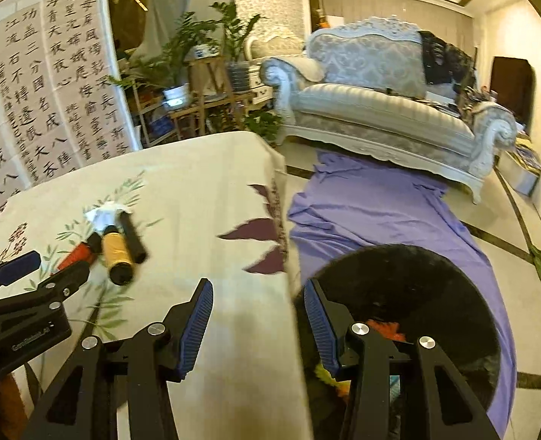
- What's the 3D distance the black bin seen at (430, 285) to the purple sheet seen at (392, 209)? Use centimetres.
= 100
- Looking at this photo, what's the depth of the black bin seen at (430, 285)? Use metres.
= 0.25
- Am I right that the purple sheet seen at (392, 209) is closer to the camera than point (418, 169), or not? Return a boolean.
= true
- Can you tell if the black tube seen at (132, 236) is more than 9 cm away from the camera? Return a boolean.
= true
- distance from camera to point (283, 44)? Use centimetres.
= 286
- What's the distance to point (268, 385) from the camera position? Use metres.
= 0.11
